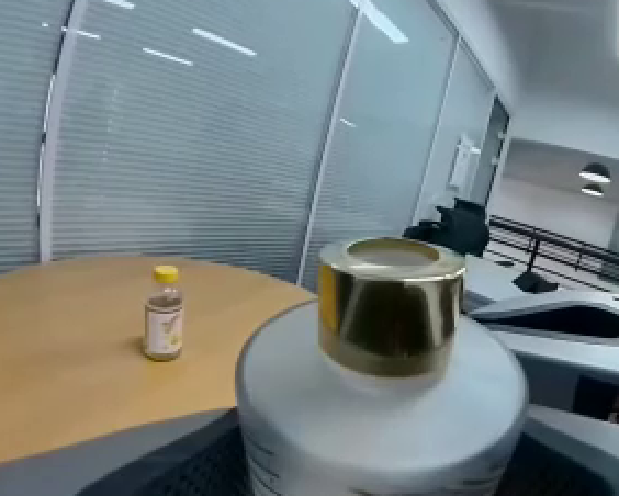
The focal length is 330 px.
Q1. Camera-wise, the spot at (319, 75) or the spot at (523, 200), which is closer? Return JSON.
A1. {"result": "spot at (319, 75)"}

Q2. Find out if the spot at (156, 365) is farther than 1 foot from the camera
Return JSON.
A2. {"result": true}

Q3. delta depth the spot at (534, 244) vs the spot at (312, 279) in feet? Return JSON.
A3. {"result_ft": 6.0}

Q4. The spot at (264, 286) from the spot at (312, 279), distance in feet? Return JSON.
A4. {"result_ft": 2.5}

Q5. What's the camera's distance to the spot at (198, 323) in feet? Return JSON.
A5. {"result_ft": 2.5}

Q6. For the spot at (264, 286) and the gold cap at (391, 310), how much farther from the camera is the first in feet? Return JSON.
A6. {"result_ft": 3.3}

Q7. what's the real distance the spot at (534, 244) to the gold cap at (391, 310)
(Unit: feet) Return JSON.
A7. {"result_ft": 15.1}

